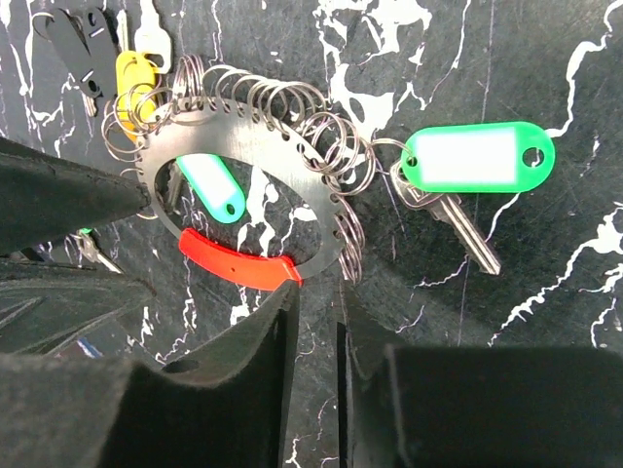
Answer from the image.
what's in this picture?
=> A metal key ring holder with many small rings, keys and colored tags lies on a black marbled surface, with dark gripper fingers in the foreground.
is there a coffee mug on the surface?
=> No, there's no mug in view.
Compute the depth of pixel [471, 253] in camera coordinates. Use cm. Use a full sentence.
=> Pixel [471, 253] lies at roughly 14.7 cm from the camera.
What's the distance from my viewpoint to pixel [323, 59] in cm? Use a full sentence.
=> The z-distance from the camera to pixel [323, 59] is 15.8 cm.
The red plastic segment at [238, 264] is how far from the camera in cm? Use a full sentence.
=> The distance from the camera to the red plastic segment at [238, 264] is 21.8 cm.
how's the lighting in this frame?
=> bright, some glare on the tags
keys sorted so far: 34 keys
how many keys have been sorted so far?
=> 34 keys
